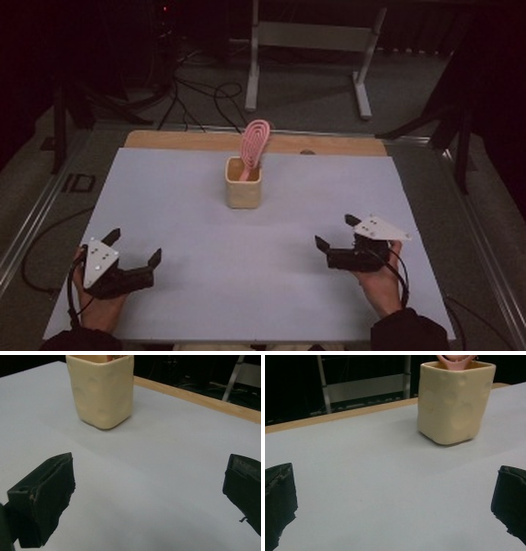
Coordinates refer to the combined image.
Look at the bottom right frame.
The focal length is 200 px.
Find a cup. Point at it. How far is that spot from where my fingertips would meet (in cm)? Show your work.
Where the fingertips would meet: pixel (392, 478), depth ≈ 11.4 cm
Cup: pixel (452, 403), depth ≈ 27.0 cm
Forward = object depth - fingertip depth = 27.0 - 11.4 = 15.6 cm
Right of the fingertips ≈ 9.6 cm
Down from the fingertips ≈ -9.1 cm
Distance = √(forward² + right² + down²) = √(15.6² + 9.6² + (-9.1)²) = 20.5 cm
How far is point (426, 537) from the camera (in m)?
0.186
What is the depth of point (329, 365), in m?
1.586
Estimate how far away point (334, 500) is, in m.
0.231
